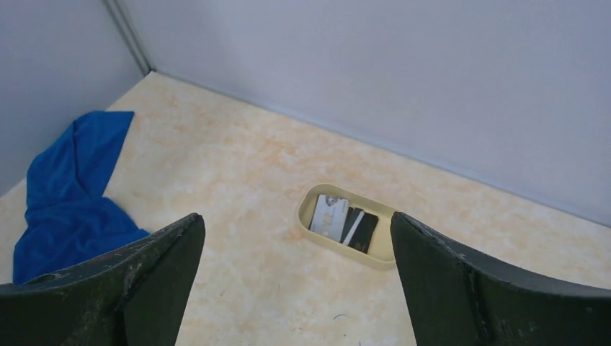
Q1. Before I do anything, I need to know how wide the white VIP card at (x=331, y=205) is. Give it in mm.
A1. 54 millimeters

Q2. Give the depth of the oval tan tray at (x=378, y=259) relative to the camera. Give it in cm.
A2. 51.4 centimeters

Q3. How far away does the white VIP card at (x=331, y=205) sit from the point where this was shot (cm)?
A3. 56.4 centimeters

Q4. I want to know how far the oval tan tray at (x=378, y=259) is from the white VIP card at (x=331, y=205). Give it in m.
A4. 0.122 meters

